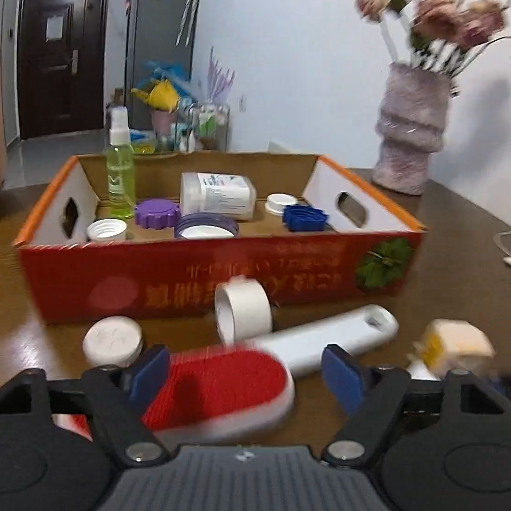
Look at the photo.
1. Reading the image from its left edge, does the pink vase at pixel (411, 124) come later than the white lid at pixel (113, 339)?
yes
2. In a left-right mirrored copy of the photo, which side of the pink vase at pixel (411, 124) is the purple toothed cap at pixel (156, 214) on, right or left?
right
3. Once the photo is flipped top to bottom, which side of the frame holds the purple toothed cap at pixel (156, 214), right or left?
left
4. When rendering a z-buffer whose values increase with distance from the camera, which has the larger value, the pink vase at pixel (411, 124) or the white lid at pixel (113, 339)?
the pink vase
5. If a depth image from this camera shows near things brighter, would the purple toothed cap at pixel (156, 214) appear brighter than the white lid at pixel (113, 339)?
no
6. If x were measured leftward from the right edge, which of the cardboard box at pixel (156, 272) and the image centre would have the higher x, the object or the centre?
the object
